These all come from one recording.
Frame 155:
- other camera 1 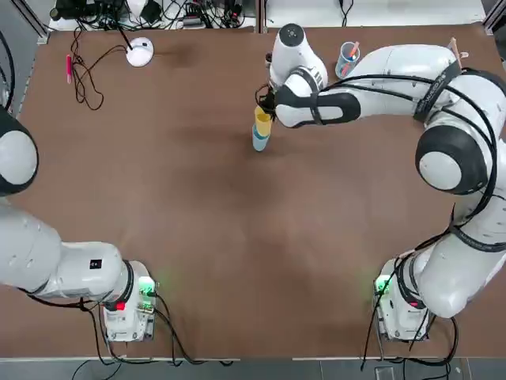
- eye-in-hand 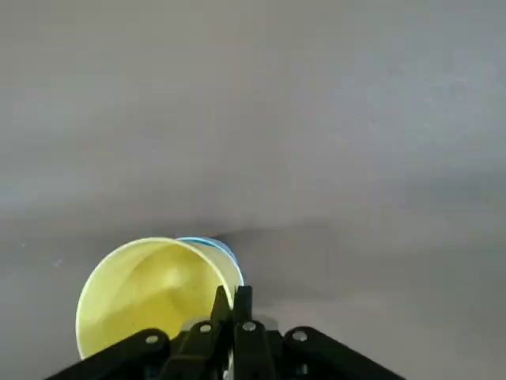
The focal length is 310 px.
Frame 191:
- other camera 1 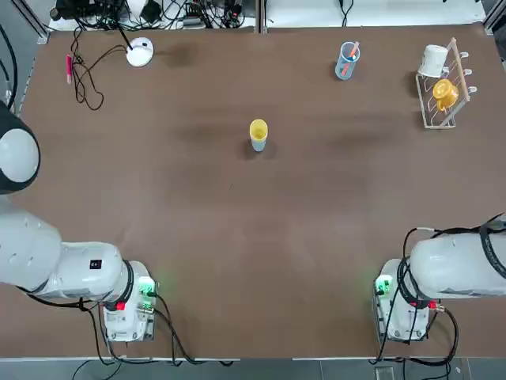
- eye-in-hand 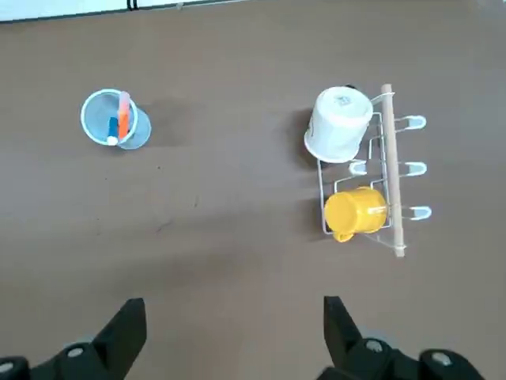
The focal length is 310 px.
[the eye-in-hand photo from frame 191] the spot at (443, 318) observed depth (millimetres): 631
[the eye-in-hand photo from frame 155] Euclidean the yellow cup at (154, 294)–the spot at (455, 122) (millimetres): 283
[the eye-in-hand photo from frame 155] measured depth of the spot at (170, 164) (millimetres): 303
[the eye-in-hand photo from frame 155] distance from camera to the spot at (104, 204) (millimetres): 313
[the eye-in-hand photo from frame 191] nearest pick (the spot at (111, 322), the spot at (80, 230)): spot at (111, 322)
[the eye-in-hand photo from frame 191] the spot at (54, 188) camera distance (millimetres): 588
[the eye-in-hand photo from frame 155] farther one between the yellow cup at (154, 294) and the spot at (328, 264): spot at (328, 264)
